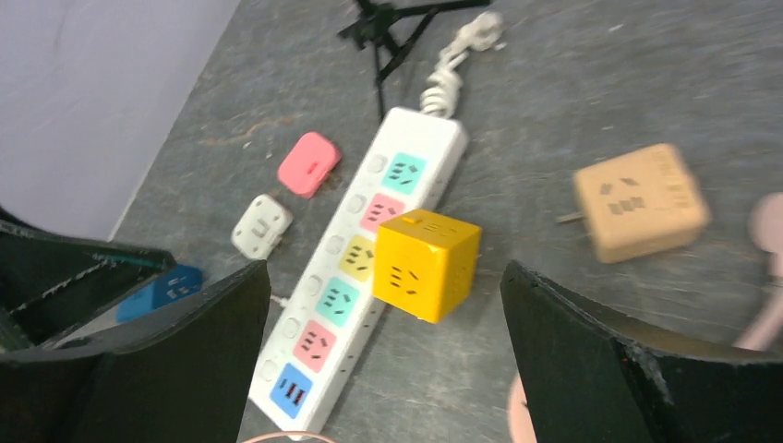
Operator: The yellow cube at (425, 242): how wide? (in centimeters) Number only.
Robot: 7.7
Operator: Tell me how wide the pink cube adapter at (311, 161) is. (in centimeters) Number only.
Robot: 6.5
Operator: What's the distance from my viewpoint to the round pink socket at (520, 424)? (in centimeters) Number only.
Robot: 25.4
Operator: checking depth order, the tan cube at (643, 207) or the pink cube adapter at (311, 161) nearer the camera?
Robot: tan cube
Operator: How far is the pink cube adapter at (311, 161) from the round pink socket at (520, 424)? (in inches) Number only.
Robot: 12.2
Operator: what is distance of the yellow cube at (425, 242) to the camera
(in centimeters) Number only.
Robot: 26.8
